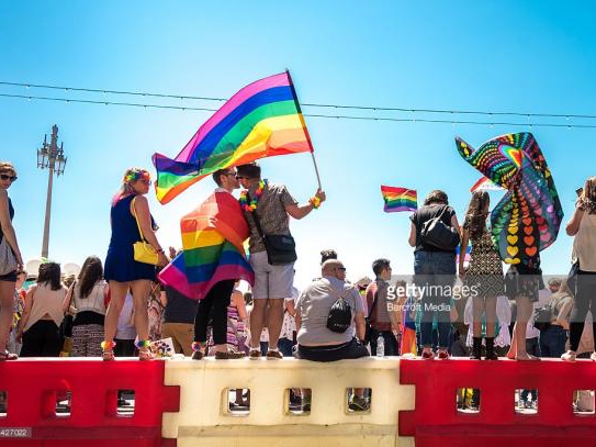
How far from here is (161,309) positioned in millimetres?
8310

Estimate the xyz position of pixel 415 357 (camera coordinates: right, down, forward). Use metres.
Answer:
(1.00, 1.14, 5.12)

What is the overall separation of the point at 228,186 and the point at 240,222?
38 cm

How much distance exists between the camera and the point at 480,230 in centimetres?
533

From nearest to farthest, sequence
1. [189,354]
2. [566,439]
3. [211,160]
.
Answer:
[566,439] < [211,160] < [189,354]

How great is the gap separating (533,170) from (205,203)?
2.93 metres

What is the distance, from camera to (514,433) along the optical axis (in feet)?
15.9

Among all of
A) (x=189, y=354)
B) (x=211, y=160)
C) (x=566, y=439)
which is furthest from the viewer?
(x=189, y=354)

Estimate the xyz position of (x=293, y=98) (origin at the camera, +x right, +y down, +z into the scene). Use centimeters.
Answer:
(-4, -119, 574)

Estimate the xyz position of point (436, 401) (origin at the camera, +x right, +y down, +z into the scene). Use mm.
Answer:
(1116, 1434, 4863)

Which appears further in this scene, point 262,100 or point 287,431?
point 262,100

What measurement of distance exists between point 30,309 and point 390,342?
4853mm

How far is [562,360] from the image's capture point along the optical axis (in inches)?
197

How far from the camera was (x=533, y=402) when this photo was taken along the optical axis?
8466 millimetres

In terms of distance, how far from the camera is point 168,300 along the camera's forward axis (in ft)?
23.0

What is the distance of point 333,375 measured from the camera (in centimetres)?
490

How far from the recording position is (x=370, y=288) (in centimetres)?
877

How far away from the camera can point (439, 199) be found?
223 inches

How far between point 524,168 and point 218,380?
3.19 m

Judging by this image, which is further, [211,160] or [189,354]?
[189,354]

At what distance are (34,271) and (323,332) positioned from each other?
938cm

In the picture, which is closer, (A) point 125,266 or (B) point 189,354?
(A) point 125,266

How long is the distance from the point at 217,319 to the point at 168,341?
848mm
